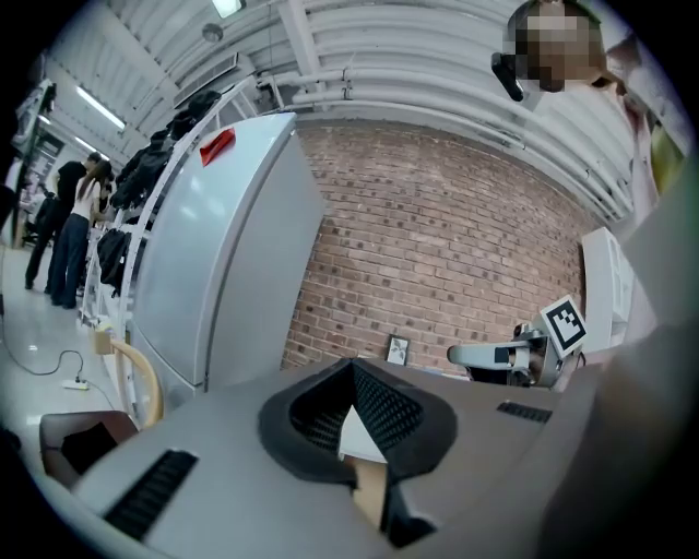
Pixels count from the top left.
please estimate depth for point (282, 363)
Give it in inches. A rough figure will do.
Maybe 34 inches.
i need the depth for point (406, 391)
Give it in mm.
64 millimeters, roughly.
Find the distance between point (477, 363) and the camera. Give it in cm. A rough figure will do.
Somewhere near 16 centimeters.
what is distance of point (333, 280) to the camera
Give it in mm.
It's 907 millimeters away.
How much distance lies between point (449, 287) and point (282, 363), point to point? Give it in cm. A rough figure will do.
I'd say 104 centimeters.
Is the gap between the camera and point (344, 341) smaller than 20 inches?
nope
